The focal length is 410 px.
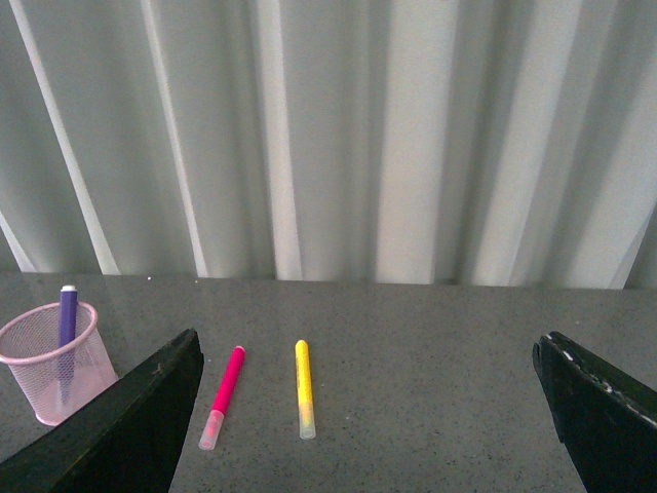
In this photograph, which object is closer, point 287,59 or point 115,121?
point 287,59

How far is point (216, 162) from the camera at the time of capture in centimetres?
59.0

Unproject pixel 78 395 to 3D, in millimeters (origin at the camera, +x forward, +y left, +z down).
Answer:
(416, 258, 149)

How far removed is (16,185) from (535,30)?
2.465 ft

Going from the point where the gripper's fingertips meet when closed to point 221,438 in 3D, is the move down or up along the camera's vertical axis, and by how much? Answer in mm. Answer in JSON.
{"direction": "down", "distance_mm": 163}

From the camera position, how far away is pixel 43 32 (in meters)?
0.49

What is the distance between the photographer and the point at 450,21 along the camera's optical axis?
1.491 feet

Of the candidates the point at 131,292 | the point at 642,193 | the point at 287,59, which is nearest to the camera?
the point at 287,59

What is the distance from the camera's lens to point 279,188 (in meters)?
0.59

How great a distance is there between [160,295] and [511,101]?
0.57 m

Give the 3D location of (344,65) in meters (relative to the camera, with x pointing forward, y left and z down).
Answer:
(0.533, -0.020, -0.244)

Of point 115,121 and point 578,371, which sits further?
point 115,121

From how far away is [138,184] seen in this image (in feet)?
2.09

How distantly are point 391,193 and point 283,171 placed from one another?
159mm

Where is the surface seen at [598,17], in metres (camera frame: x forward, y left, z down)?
(0.486, -0.324, -0.280)

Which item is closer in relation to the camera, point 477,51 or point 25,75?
point 477,51

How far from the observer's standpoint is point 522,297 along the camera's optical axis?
613 mm

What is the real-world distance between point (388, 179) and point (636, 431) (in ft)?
1.76

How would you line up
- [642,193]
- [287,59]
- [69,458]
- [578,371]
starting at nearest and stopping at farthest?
[69,458] < [578,371] < [287,59] < [642,193]

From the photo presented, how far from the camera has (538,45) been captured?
18.77 inches

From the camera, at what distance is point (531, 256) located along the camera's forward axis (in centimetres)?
64.5

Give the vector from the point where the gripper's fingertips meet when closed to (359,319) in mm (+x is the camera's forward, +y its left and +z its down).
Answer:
(471, -35, 73)

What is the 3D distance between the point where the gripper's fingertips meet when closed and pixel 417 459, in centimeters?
34.0

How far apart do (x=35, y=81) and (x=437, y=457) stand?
2.278 ft

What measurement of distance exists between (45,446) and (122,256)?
67.3cm

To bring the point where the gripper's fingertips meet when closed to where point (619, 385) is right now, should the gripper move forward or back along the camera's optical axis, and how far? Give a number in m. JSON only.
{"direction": "back", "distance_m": 0.025}

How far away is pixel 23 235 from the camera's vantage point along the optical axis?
660 mm
